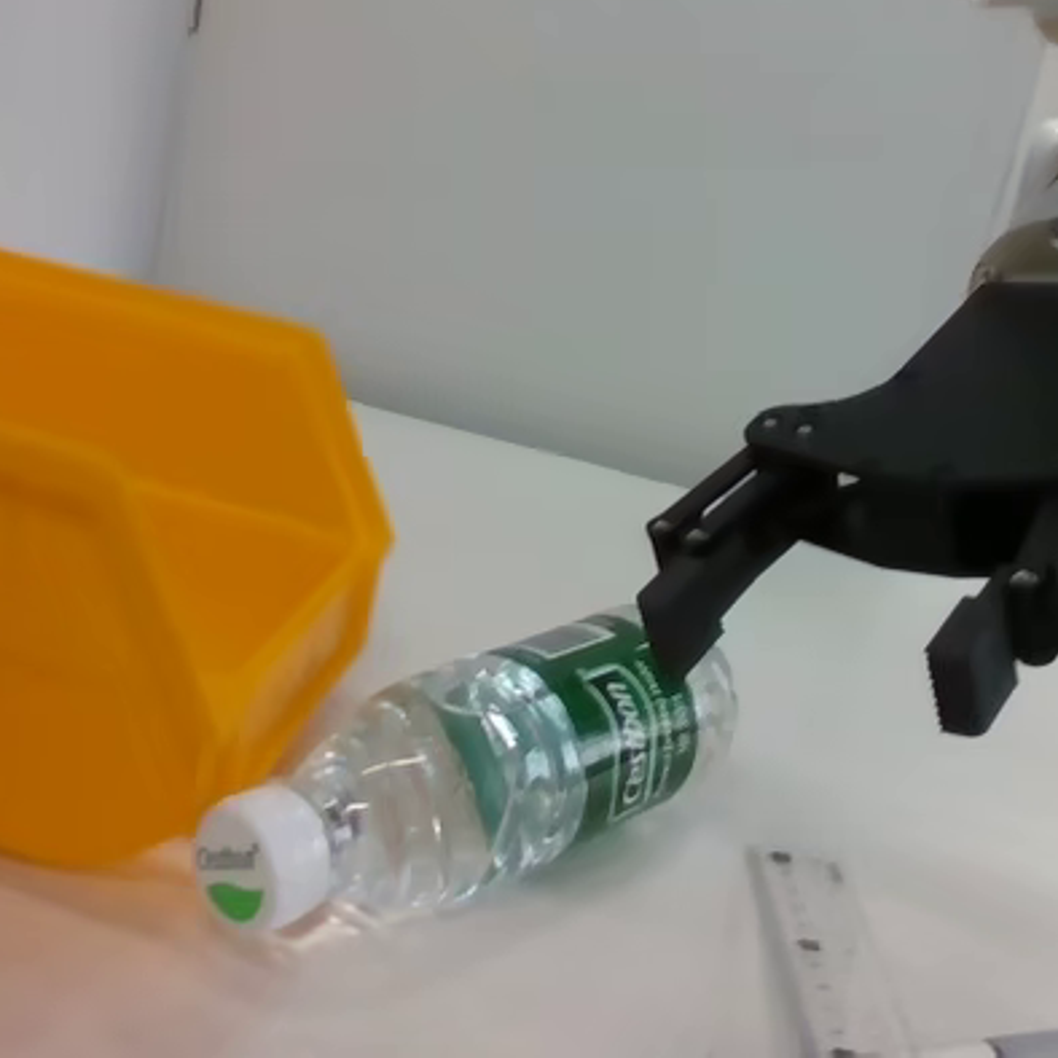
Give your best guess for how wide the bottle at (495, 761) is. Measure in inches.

My estimate is 2.3 inches.

